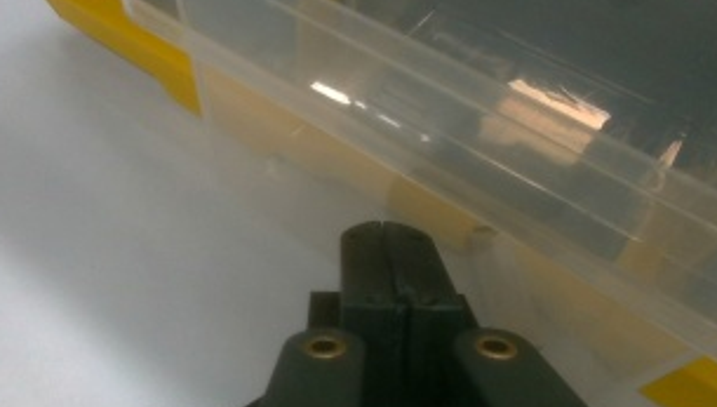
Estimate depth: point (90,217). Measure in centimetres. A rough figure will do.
Its depth is about 17 cm.

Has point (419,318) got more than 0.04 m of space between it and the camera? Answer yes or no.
yes

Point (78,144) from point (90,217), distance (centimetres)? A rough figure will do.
Around 4 cm, point to point.

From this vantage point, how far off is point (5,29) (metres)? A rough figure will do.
0.23 m.

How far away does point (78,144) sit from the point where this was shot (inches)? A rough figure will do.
Roughly 8 in from the viewpoint.

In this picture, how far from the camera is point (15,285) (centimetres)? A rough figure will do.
Looks like 16 cm.

